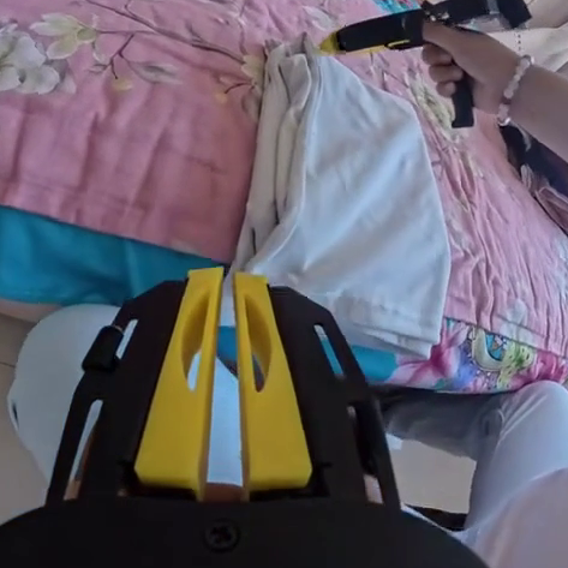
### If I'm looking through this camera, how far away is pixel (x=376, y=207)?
35.3 cm.

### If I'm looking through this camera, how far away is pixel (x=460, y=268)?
43.2 cm.

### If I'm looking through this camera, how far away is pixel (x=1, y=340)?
58.0 cm.

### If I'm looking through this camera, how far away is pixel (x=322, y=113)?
36.2 cm.

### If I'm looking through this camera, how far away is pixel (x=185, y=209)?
26.2 cm.

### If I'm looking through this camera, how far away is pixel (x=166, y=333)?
8.8 cm.

